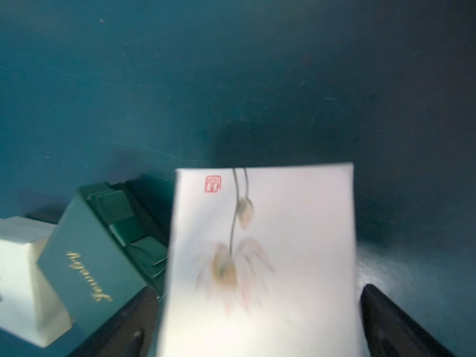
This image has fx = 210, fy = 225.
**Do you need to move left to be aligned with the green box seen at (x=104, y=254)?**
yes

**What distance lies between the white box seen at (x=17, y=300) and the tips of the gripper?**
My estimate: 22.2 cm.

**Along the gripper's pointing direction, how far is the fingertip plane from the green box seen at (x=104, y=254)?**
3.9 cm ahead.

